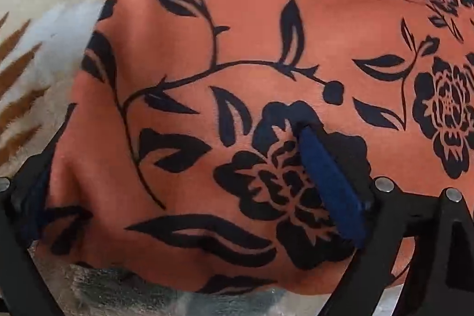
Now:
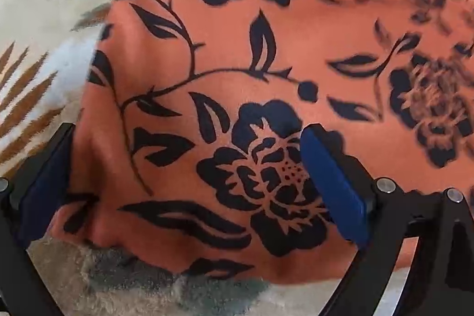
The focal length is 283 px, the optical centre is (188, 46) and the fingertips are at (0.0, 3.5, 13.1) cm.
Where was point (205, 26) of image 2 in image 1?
[229, 7]
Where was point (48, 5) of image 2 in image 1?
out of view
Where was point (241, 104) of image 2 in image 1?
[265, 103]
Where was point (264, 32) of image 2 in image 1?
[294, 21]
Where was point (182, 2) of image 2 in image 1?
out of view
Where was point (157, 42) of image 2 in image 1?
[172, 20]
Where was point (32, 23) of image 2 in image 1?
out of view
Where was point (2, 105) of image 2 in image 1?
out of view
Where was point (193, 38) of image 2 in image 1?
[215, 19]
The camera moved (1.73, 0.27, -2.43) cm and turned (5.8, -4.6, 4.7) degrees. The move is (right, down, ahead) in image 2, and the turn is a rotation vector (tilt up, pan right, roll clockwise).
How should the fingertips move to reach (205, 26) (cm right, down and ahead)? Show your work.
Same point in image 1: (229, 7)
Lens distortion: small
Corrected for the turn = (229, 7) rotated by (-5.8, 4.6, -4.7) degrees = (250, 31)
Disparity in x = 250 − 205 = 45 px
Pixels from centre = 250 − 188 = 62 px
Depth = (focal length × move right − pixels from centre × move ahead) / disparity = (283 × 1.73 − 62 × (-2.43)) / 45 = (489.59 − (-150.66)) / 45 = 640.25 / 45 = 14.2 cm
Right of the camera = (x − centre x) × depth / focal length = (205 − 188) × 14.2 / 283 = 0.9 cm
Down from the camera = (y − centre y) × depth / focal length = (26 − 46) × 14.2 / 283 = -1.0 cm
From the fingertips = (right, down, depth) − fingertips = (0.9, -1.0, 14.2) − (0.0, 3.5, 13.1) = (0.9, -4.5, 1.1) cm
Between the fingers? no
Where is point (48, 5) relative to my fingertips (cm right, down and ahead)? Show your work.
Same point in image 1: out of view, so can't triangulate
Depth by eye ≈ 20.9 cm
Right of the camera ≈ -11.4 cm
Down from the camera ≈ -3.3 cm
From the fingertips = (right, down, depth) − fingertips = (-11.4, -3.3, 20.9) − (0.0, 3.5, 13.1) = (-11.4, -6.8, 7.8) cm
Between the fingers? no
